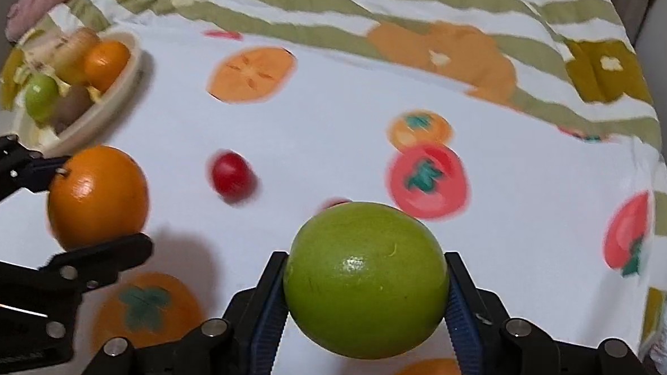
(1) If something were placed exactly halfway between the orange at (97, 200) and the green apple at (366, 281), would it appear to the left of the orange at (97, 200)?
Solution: no
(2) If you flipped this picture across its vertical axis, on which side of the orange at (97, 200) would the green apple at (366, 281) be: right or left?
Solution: left
